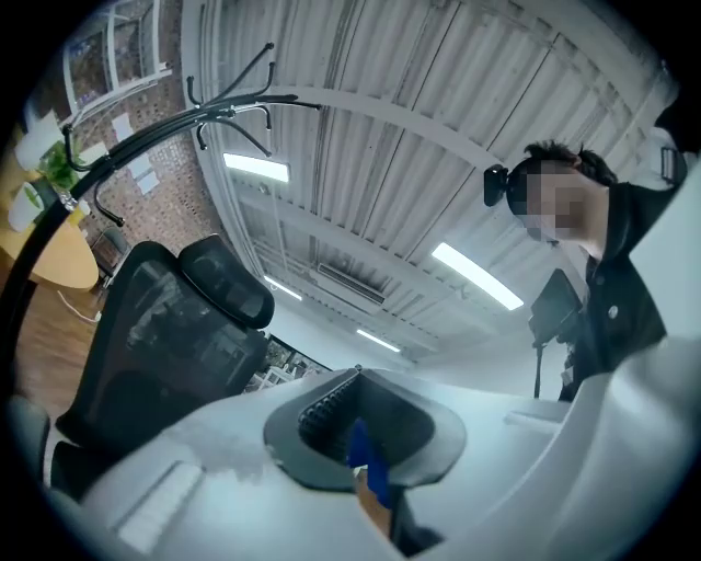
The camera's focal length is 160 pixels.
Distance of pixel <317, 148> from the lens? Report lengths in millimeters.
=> I'd estimate 1544mm.
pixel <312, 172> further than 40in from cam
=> yes
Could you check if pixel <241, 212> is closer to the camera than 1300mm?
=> no
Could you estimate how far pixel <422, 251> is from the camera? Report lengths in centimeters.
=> It's about 205.8cm away.
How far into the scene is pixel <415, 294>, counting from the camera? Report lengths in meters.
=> Close to 2.712m.
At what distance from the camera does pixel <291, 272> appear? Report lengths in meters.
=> Close to 3.553m.
